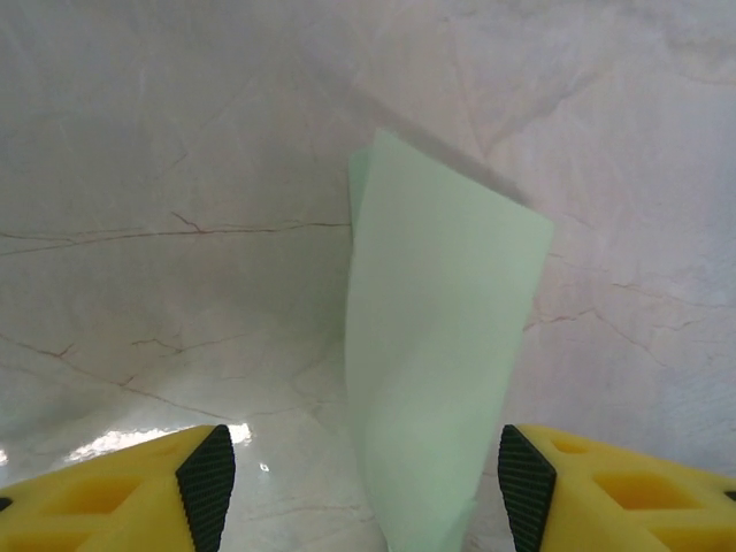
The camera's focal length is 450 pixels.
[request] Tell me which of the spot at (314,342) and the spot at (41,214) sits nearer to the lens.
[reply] The spot at (41,214).
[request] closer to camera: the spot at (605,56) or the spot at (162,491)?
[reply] The spot at (162,491).
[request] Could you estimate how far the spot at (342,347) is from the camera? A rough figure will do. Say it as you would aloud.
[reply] Thirteen centimetres.
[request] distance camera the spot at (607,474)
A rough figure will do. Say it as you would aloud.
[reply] Seven centimetres.
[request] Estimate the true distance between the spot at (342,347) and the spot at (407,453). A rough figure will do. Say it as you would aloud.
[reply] Five centimetres.
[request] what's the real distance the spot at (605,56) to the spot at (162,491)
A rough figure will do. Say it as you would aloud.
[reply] Twenty centimetres.
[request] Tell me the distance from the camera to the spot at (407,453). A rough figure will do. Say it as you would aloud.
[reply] Fifteen centimetres.
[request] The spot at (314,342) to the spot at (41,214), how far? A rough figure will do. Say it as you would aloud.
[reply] Seven centimetres.
